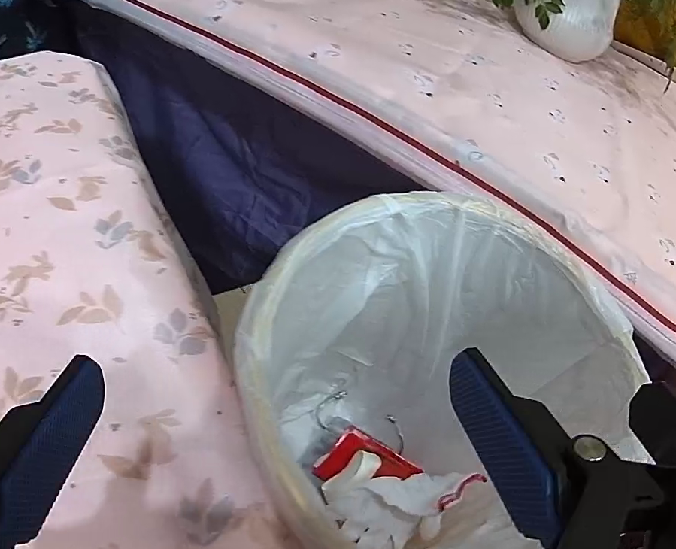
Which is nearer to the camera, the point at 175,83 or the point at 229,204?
the point at 175,83

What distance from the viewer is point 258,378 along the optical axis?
19.3 centimetres

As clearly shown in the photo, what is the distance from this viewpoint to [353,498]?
0.335 m

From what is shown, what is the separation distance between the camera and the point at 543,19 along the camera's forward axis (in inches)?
20.41

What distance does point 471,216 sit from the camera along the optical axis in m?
0.310

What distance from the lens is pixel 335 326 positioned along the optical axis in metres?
0.350

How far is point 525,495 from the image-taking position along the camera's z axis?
0.257 ft

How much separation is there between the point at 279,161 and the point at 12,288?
45.5cm

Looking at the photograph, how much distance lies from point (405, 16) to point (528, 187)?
30.2cm

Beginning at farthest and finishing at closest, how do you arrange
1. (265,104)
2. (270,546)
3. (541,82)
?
(265,104)
(541,82)
(270,546)

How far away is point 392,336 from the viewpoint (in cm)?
39.8

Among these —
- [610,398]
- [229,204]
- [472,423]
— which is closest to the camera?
[472,423]

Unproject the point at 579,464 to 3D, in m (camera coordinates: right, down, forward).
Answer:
(0.046, 0.036, 0.073)

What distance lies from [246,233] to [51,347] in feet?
1.806

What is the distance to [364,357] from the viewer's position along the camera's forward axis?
425 millimetres

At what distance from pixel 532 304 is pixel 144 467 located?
280mm

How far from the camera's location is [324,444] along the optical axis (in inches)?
17.00

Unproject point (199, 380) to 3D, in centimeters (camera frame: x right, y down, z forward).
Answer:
(-6.1, 4.9, 19.8)

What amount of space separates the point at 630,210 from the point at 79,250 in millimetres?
406

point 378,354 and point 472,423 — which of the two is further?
point 378,354

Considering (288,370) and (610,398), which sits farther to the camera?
(288,370)

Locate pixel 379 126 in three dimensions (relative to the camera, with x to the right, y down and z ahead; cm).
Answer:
(3.2, -10.7, 32.6)
